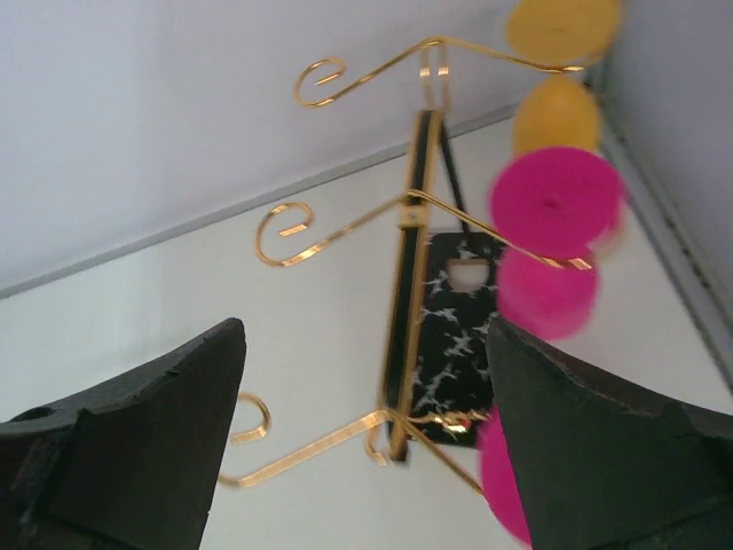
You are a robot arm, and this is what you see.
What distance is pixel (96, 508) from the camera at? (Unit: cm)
It's about 7 cm away.
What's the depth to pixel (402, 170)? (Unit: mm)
The depth is 687 mm.
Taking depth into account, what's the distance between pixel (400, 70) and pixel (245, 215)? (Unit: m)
Looks like 0.34 m.
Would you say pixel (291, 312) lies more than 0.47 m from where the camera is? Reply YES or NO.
YES
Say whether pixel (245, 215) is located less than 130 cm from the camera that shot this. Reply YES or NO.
YES
